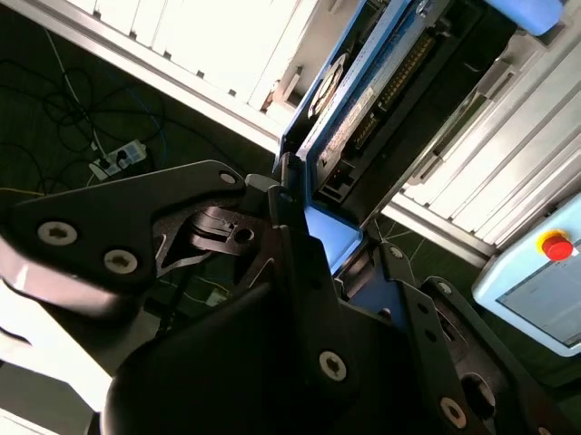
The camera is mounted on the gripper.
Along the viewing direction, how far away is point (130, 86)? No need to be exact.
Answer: 123 centimetres
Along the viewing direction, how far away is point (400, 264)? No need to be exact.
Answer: 12 centimetres
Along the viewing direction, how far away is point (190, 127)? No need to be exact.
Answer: 129 centimetres
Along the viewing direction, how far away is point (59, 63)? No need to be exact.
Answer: 120 centimetres
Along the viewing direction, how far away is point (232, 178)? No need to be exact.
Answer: 11 centimetres
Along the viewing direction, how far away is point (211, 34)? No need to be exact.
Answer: 38 centimetres
